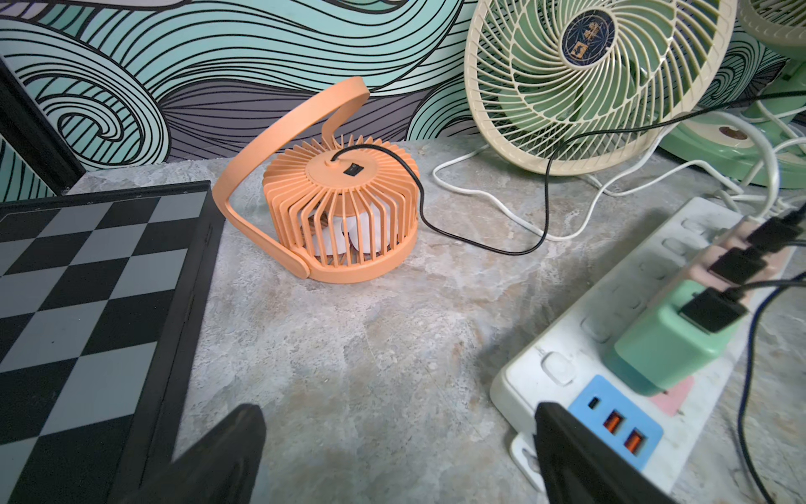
[request] If you cut the photo in half but wanted to keep the power strip at pixel (x=558, y=364), which half would you throw away, left or right?
[reply] Left.
[request] If the image were rotated by two quarter turns, would the power strip at pixel (x=558, y=364) sit on the right or left?
[reply] Left.
[request] If this photo were flipped left to right, which half would the green adapter at pixel (x=667, y=345) appear in, right or left?
[reply] Left.
